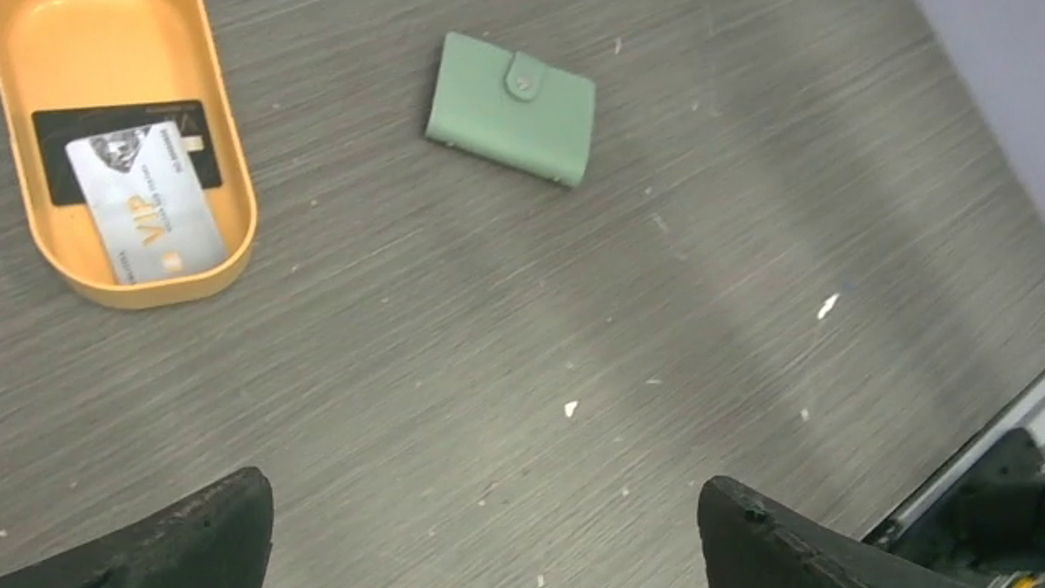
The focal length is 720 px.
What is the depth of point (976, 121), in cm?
63.2
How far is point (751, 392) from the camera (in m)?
0.495
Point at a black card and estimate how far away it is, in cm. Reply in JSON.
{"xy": [70, 123], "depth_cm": 37.1}
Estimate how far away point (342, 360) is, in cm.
40.5
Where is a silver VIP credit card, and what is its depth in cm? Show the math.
Pixel: (157, 228)
Endpoints: (96, 223), (198, 182)
Apparent size = sqrt((198 - 96)^2 + (223 - 182)^2) = 110 px
True size: about 5.6 cm
Distance = focal length * true size / apparent size = 720 * 5.6 / 110 = 36.7 cm
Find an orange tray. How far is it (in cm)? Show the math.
Pixel: (85, 52)
Endpoints: (15, 166), (232, 114)
Apparent size = sqrt((232 - 15)^2 + (166 - 114)^2) = 223 px
True size: about 10.6 cm
Distance = focal length * true size / apparent size = 720 * 10.6 / 223 = 34.2 cm
